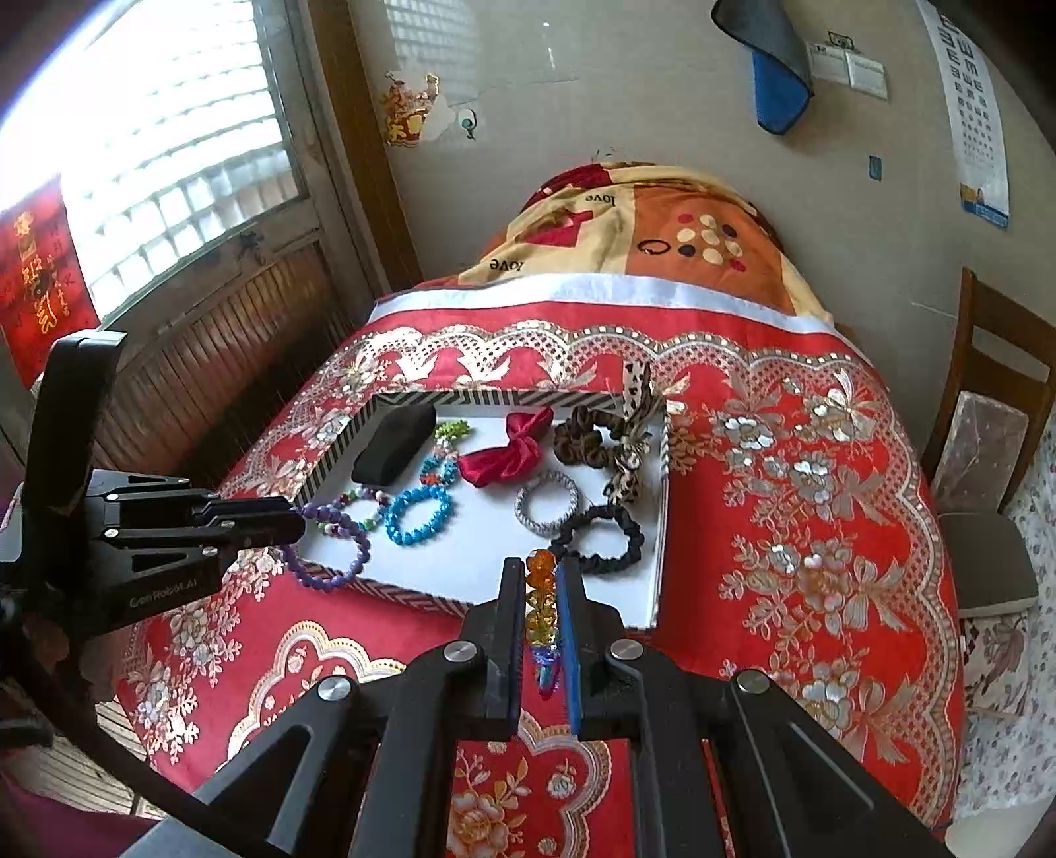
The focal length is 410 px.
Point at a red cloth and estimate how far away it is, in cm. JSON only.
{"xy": [507, 462], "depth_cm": 35.4}
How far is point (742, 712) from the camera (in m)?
0.05
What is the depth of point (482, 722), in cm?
6.3
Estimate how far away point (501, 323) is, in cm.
51.8
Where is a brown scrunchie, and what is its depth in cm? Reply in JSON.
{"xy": [577, 442], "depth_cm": 36.9}
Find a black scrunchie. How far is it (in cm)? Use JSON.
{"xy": [595, 564], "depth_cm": 28.2}
